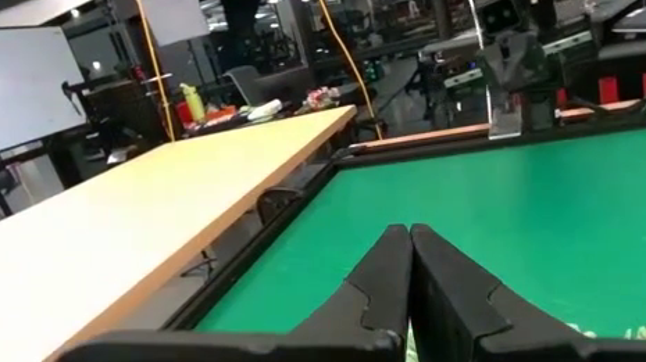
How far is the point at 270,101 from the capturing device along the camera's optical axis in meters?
2.454

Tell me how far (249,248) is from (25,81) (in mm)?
2432

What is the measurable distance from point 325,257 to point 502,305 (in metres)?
0.471

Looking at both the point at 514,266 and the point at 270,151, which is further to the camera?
the point at 270,151

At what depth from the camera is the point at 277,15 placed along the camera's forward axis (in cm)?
308.1

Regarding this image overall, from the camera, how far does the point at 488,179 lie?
23.74 inches

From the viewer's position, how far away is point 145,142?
249.1 cm

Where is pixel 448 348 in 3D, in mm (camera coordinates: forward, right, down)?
(70, 20, 26)

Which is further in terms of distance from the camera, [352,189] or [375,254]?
[352,189]

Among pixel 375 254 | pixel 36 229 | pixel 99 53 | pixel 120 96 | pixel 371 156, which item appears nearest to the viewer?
pixel 375 254

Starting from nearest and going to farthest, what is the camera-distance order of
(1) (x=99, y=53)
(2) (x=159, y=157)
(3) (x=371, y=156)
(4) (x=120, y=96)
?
1. (3) (x=371, y=156)
2. (2) (x=159, y=157)
3. (4) (x=120, y=96)
4. (1) (x=99, y=53)

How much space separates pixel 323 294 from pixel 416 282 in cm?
38.0

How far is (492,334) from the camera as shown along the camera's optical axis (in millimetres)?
57

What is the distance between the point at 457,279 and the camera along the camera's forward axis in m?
0.074

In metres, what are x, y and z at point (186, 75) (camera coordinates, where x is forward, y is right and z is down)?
(3.093, -0.912, -0.714)

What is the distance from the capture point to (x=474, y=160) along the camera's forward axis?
686 mm

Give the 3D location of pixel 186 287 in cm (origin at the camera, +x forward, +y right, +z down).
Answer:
(59.6, -17.4, 13.7)

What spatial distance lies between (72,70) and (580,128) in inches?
110.61

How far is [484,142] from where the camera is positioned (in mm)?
719

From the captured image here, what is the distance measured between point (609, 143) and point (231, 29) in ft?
9.662

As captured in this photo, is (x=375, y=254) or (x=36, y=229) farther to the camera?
(x=36, y=229)

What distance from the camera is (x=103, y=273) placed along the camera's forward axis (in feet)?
2.043

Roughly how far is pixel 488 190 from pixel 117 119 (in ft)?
7.890
